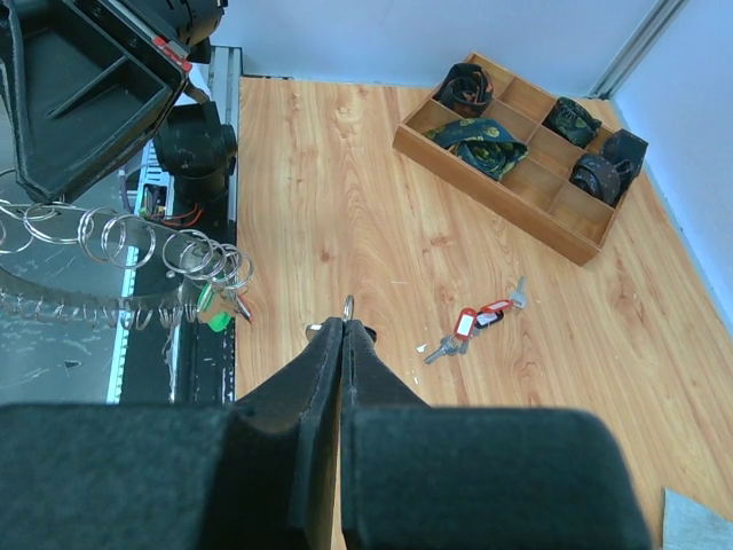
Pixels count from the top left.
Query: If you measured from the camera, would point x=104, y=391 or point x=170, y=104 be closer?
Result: Point x=170, y=104
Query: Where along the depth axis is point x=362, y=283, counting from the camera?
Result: 59.0 centimetres
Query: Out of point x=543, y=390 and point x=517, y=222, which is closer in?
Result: Point x=543, y=390
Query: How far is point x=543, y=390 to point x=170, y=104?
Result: 52.7 centimetres
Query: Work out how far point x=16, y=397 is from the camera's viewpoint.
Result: 45.6 centimetres
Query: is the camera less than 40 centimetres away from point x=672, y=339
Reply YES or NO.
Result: NO
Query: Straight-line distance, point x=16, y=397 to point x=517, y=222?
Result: 66.6 centimetres
